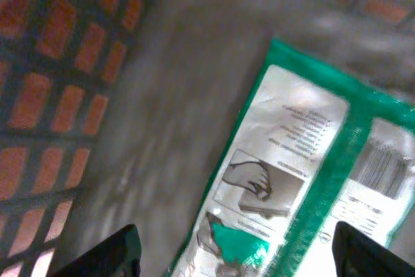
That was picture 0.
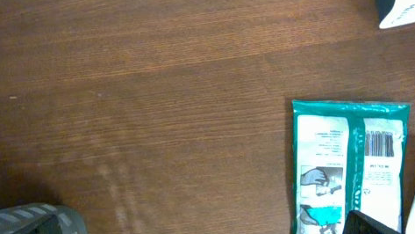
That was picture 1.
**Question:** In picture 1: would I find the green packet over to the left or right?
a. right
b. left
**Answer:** a.

